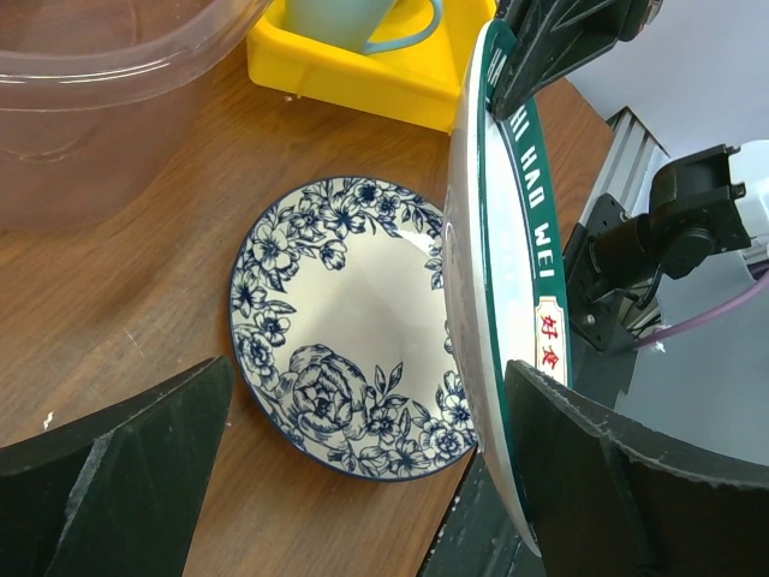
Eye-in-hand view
- finger-to-blue floral plate near column 343, row 345 gap (m): 0.169
- the teal mug axial distance ahead of gripper (m): 0.310
- side shift to align with the teal mug (m): left 0.031
